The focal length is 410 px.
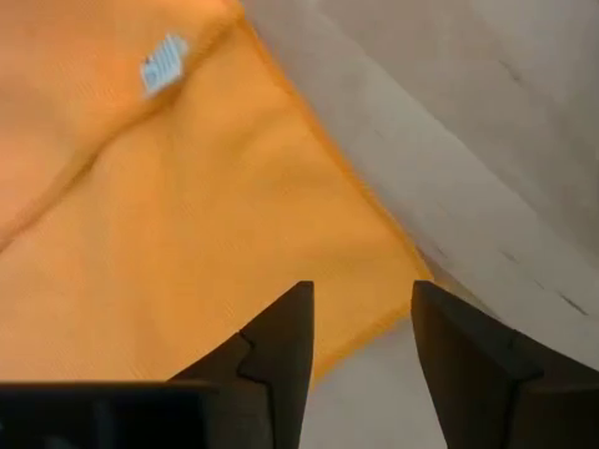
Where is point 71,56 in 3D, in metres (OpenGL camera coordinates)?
(-0.105, 0.078, -0.195)

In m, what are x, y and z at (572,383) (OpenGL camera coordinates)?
(0.039, -0.023, -0.054)

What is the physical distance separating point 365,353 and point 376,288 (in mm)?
27

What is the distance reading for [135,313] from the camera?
0.184 metres

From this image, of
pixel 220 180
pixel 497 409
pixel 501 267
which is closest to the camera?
pixel 497 409

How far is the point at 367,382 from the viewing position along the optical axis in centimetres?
16.5

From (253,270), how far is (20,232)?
0.373 ft

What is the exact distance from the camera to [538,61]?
0.157 m

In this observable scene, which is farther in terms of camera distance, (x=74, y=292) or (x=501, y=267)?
(x=74, y=292)

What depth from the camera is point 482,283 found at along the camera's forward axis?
158 mm

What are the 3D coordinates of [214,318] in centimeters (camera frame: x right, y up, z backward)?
(-3.6, -4.0, -17.7)

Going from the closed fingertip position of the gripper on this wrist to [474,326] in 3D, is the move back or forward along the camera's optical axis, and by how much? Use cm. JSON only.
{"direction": "back", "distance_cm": 3.3}

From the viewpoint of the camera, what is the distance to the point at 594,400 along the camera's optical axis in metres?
0.042

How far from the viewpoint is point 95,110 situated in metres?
0.192

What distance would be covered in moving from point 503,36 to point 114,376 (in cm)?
22.2

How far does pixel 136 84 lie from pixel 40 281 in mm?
100

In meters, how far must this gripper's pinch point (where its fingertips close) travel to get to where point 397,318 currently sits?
0.063

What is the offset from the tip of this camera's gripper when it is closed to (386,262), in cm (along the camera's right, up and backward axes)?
(1.7, 0.3, -5.7)

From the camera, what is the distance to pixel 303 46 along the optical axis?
0.175m

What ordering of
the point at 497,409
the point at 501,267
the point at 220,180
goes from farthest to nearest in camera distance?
1. the point at 220,180
2. the point at 501,267
3. the point at 497,409

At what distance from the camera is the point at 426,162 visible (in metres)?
0.164

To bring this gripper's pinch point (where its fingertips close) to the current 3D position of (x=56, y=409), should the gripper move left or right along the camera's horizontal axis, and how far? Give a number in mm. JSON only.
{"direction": "left", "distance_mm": 40}

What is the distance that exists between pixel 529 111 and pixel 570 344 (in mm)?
95

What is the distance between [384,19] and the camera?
0.554ft

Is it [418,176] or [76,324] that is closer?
[418,176]

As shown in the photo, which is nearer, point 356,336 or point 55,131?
point 356,336

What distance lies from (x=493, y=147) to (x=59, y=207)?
0.635 feet
